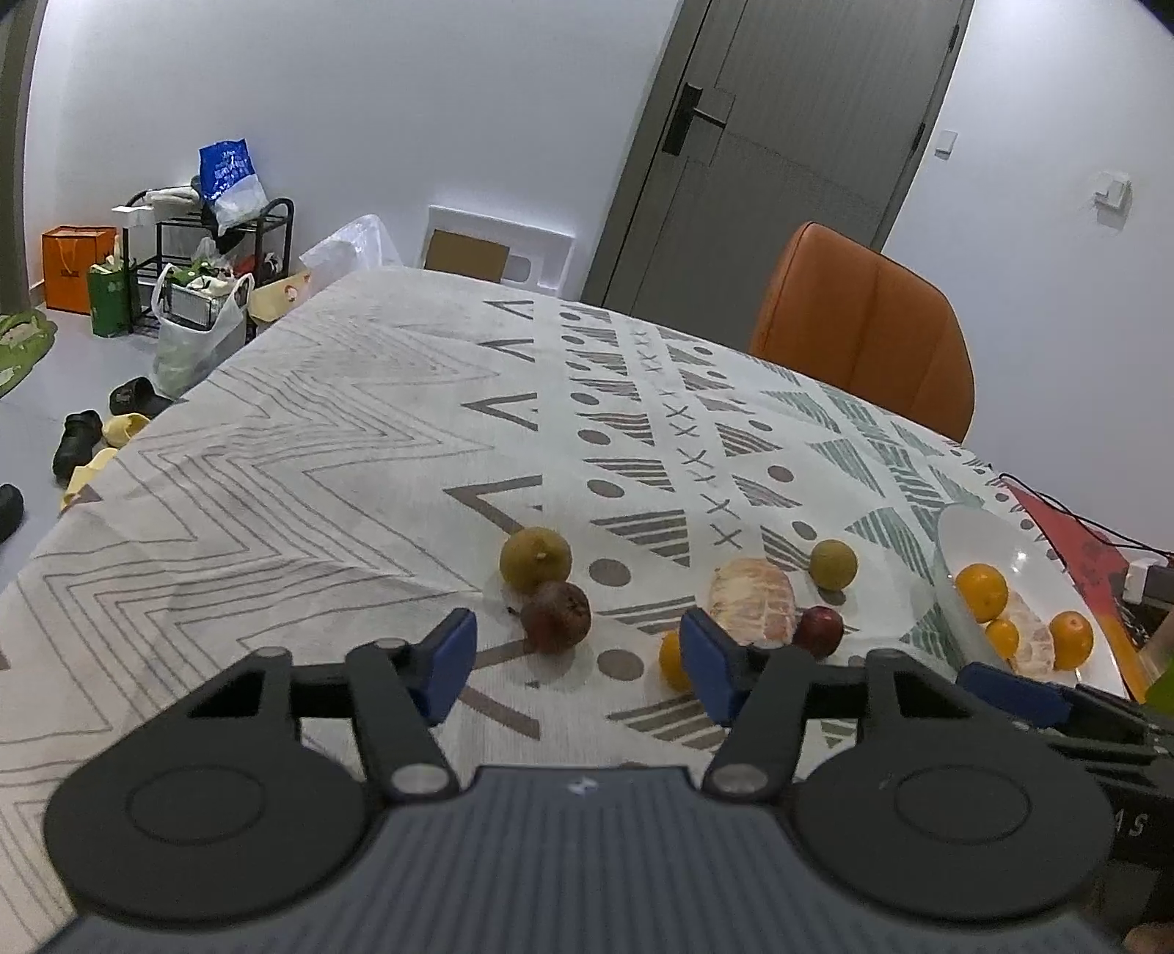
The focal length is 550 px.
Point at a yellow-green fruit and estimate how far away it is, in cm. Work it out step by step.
Location: (536, 558)
Edge pixels: (499, 570), (568, 545)
Apparent size = sqrt((568 - 499)^2 + (570 - 545)^2) = 73 px
Real size: about 2.8 cm
Distance from the camera = focal length * real size / apparent size = 550 * 2.8 / 73 = 21.1 cm
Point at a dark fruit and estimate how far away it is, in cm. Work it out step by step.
Location: (556, 617)
Edge pixels: (544, 582), (567, 649)
Apparent size = sqrt((567 - 544)^2 + (649 - 582)^2) = 71 px
Real size: about 2.5 cm
Distance from the camera = focal length * real size / apparent size = 550 * 2.5 / 71 = 19.4 cm
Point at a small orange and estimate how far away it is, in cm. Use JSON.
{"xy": [980, 584], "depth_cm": 26.0}
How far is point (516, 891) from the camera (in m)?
0.042
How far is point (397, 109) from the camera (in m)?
1.278
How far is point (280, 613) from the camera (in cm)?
16.4
